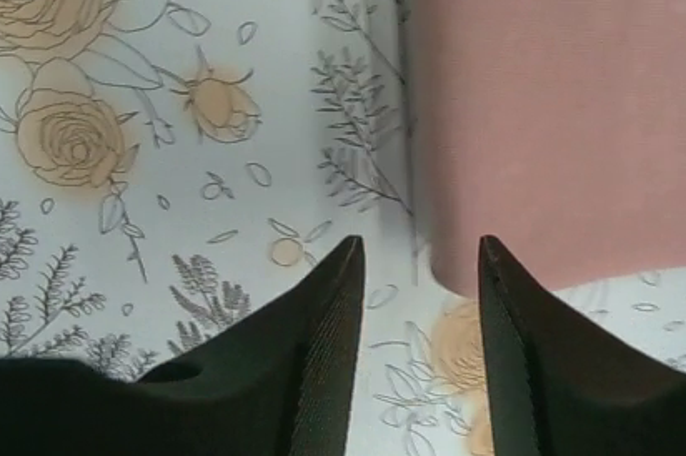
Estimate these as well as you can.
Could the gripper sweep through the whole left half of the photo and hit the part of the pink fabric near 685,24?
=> no
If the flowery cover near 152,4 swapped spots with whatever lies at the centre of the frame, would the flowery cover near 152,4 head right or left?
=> right
